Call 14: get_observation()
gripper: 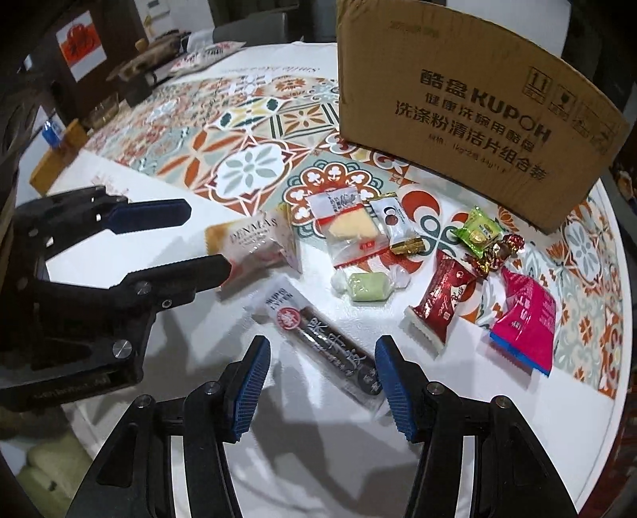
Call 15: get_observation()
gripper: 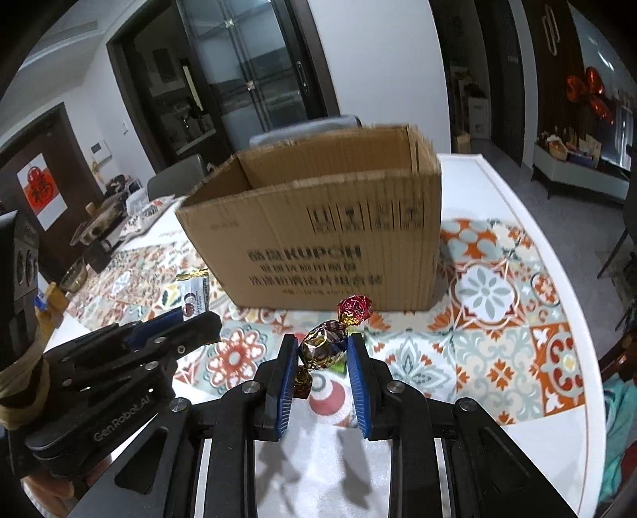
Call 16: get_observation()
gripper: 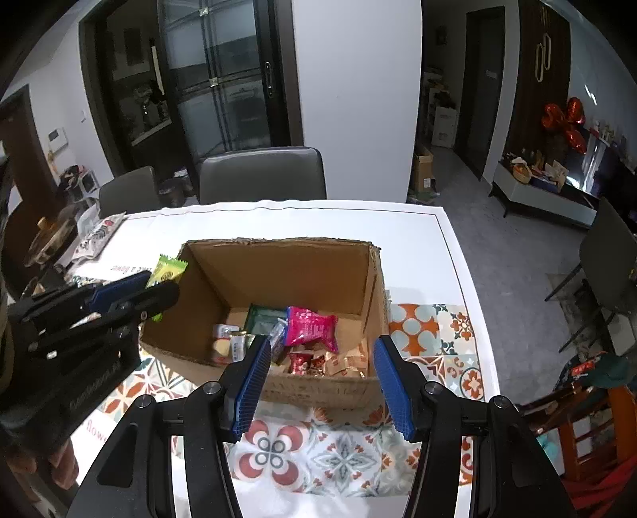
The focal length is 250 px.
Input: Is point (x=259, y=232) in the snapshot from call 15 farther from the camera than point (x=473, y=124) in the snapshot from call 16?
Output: no
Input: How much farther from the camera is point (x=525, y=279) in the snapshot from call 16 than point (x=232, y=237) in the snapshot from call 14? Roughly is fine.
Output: 44in
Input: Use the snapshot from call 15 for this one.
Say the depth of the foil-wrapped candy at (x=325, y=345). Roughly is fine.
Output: 4in
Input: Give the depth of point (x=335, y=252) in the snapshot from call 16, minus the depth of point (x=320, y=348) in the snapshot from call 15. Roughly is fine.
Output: 6in
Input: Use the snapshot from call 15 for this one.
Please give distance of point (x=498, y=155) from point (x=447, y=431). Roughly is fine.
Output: 125in
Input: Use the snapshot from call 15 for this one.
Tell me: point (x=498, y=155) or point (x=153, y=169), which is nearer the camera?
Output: point (x=153, y=169)
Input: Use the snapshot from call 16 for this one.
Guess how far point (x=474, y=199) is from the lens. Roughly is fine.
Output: 74in
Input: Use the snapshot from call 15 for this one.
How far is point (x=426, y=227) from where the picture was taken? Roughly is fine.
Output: 6in
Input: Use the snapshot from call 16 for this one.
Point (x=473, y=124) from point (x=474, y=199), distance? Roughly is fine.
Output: 46in
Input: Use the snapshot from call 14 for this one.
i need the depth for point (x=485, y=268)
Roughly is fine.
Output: 6in
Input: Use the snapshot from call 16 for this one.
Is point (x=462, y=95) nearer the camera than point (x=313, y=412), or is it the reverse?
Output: point (x=313, y=412)
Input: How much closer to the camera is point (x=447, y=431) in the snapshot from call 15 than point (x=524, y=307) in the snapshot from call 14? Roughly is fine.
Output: 2in
